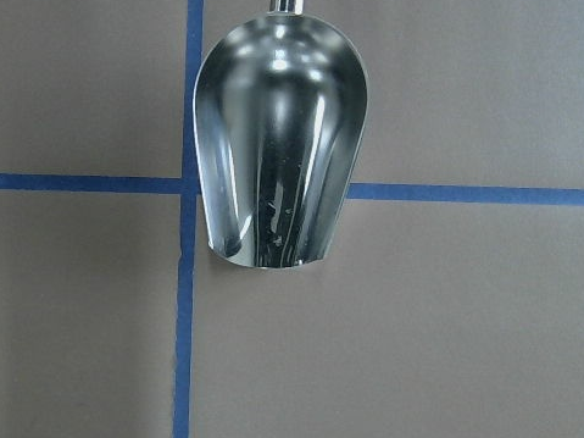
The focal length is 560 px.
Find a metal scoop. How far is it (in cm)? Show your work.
Location: (281, 144)
Opposite edges: (195, 90), (367, 90)
Apparent size = 367 - 195 = 172 px
Real size ~ 9.5 cm
Distance = focal length * real size / apparent size = 560 * 9.5 / 172 = 30.9 cm
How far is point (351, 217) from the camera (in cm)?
35.2
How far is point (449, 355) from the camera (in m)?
0.348
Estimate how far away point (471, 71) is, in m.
0.351
